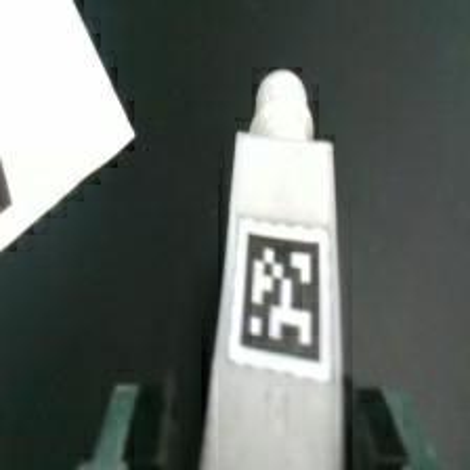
How wide does the black-and-white square tag at (280, 319) measure? Give it in centimetres.
2.4
How far from the camera would you say the black-and-white square tag at (280, 319) is? Give it in centimetres.
8.3
